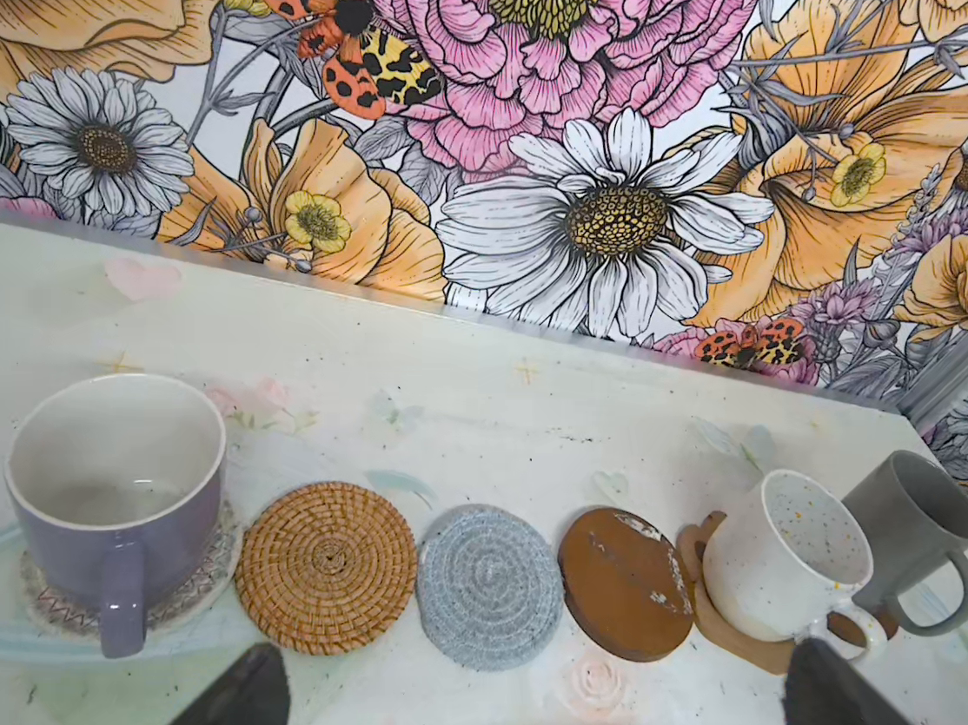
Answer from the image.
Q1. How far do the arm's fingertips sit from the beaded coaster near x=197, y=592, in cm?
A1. The fingertips are 31.0 centimeters from the beaded coaster near x=197, y=592.

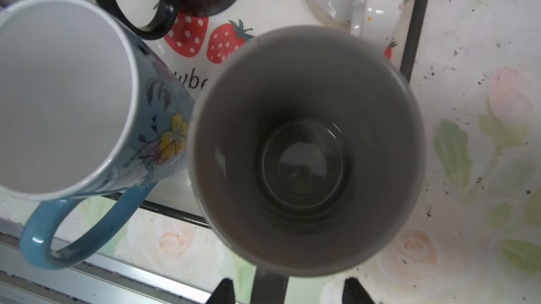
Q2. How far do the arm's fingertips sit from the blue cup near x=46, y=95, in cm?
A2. The fingertips are 15.2 centimeters from the blue cup near x=46, y=95.

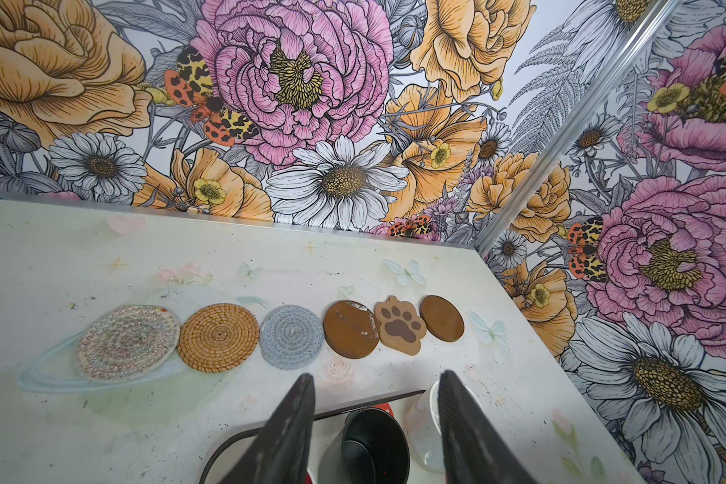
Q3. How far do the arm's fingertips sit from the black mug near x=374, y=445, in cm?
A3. The fingertips are 33.4 centimeters from the black mug near x=374, y=445.

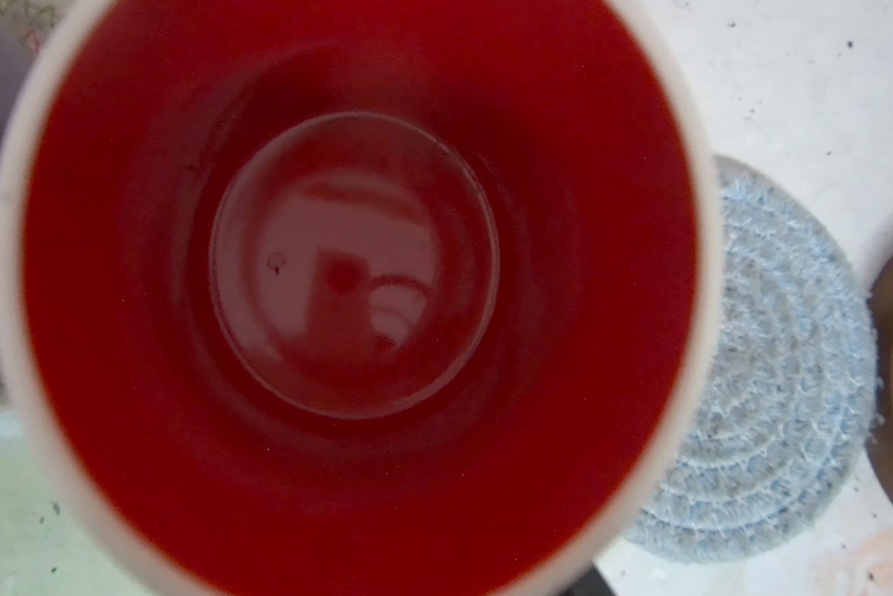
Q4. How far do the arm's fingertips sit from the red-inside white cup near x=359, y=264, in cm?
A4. The fingertips are 5.9 centimeters from the red-inside white cup near x=359, y=264.

